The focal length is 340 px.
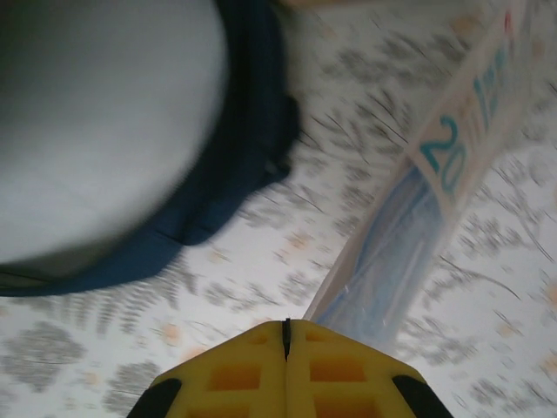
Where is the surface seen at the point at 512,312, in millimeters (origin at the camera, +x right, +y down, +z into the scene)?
(157, 70, 229)

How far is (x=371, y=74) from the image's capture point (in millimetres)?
234

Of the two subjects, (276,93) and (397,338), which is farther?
(397,338)

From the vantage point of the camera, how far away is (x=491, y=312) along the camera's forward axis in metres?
0.230

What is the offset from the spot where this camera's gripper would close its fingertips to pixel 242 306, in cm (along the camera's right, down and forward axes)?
(-3.0, 3.7, 15.7)

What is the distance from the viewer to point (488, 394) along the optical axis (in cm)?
23.2

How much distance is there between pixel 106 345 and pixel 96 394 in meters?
0.041

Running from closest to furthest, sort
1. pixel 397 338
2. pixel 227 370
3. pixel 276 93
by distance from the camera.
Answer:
pixel 227 370 → pixel 276 93 → pixel 397 338

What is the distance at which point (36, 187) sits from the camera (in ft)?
0.780

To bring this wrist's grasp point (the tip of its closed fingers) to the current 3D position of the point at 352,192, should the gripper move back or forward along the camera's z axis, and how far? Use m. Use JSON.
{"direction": "forward", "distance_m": 0.145}

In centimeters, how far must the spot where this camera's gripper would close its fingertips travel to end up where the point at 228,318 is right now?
17.0

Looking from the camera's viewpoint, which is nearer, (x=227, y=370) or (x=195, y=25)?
(x=227, y=370)

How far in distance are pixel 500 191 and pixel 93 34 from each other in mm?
296

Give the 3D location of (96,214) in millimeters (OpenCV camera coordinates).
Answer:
(-130, 4, 237)

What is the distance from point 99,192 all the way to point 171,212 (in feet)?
0.252

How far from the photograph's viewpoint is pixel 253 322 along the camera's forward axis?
25.0cm

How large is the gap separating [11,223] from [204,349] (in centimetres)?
16.7

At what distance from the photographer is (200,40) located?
23.8cm

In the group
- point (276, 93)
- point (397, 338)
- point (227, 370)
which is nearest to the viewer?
point (227, 370)

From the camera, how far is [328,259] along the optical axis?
24.2 centimetres

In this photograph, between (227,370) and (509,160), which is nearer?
(227,370)

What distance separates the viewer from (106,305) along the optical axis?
263mm

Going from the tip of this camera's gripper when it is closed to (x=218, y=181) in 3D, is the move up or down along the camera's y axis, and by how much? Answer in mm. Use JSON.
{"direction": "up", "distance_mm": 52}

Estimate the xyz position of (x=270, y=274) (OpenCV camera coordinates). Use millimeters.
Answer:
(-8, 48, 247)

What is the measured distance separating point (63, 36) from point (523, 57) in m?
0.309

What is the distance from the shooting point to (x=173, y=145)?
23.3 centimetres

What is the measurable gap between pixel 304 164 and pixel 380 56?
0.297 ft
